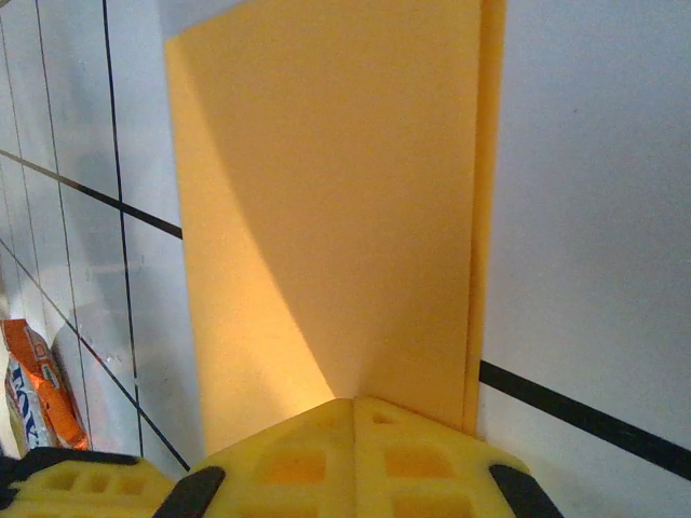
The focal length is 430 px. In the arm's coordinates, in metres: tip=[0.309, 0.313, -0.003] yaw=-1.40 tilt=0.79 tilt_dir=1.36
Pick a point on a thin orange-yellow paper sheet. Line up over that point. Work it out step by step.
Thin orange-yellow paper sheet: at (325, 113)
Going straight down, the gripper lands at: (356, 419)
Offset right in the picture ≈ -0.004 m
Offset up in the picture ≈ 0.065 m
Picture right, in the arm's axes = (cos(yaw), sin(yaw)) = (cos(-1.40), sin(-1.40)) = (0.170, -0.985)
Picture up, in the arm's axes = (-sin(yaw), cos(yaw)) = (0.985, 0.170)
Move = offset right · picture right + offset up · picture up = -0.004 · (0.170, -0.985) + 0.065 · (0.985, 0.170) = (0.063, 0.015) m
Goal = tip + move = (0.309, 0.313) + (0.063, 0.015) = (0.372, 0.328) m
Length of the move = √(0.063² + 0.015²) = 0.065 m
Lined up already (within 0.02 m)? 0.065 ≥ 0.02, so no
